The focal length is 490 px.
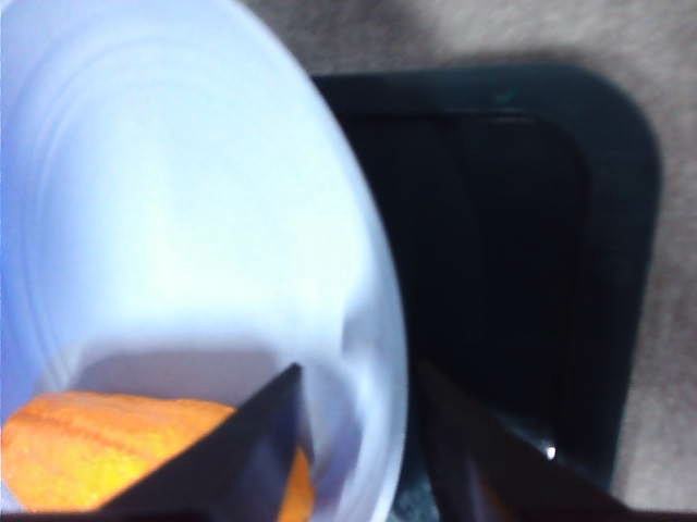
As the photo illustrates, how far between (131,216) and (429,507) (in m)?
0.122

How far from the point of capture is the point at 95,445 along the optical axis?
0.434 feet

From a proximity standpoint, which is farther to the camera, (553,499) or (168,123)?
(168,123)

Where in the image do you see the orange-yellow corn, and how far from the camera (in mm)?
[132,445], 127 mm

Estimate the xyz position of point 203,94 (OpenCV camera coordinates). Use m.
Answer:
(-0.039, -0.042, 0.126)

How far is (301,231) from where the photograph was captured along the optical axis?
121 mm

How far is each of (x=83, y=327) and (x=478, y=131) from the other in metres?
0.148

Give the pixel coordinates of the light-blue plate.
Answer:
[163,219]

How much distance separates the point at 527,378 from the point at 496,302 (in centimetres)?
1.9

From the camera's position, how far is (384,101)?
0.399 ft

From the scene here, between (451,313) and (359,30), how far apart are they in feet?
0.251

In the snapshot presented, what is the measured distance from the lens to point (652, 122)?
9.9 cm

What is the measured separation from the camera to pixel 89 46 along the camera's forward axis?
13.7cm

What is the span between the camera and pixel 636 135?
9.8 centimetres

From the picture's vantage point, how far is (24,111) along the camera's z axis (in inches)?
6.21

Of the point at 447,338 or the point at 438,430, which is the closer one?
the point at 438,430

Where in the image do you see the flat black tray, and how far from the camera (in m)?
(512, 271), 0.114 m

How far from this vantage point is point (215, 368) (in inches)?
5.73

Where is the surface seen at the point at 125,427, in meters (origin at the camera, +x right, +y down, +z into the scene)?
(-0.062, 0.045, 0.131)
